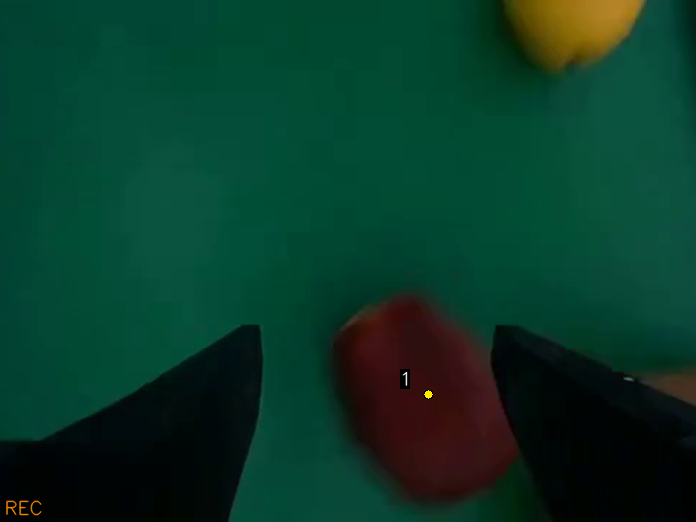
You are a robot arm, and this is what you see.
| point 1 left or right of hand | right |
